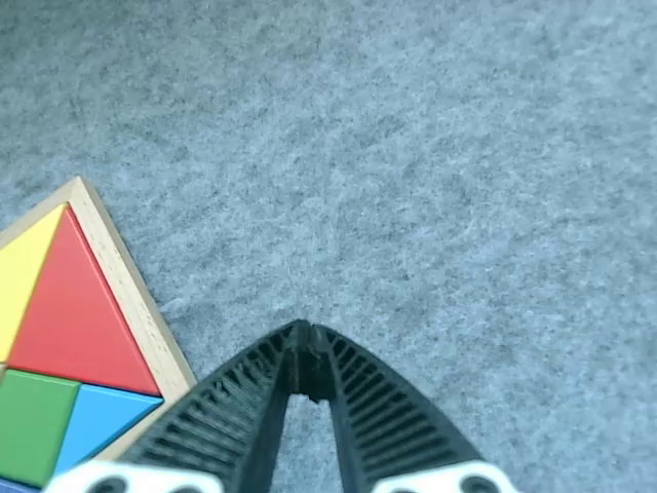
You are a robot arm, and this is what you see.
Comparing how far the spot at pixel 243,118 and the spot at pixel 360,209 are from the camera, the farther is the spot at pixel 243,118.
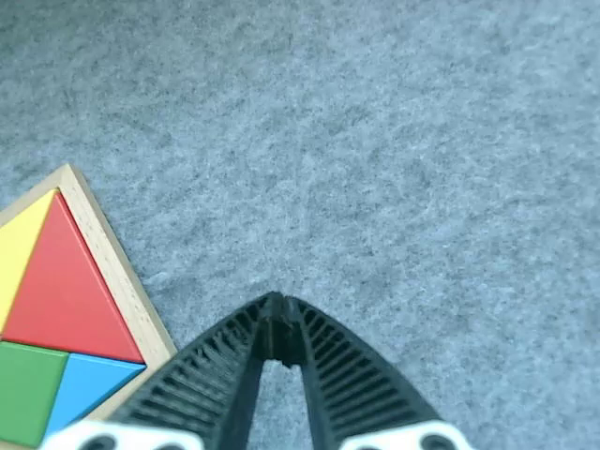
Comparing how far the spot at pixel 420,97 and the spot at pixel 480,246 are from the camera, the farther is the spot at pixel 420,97.
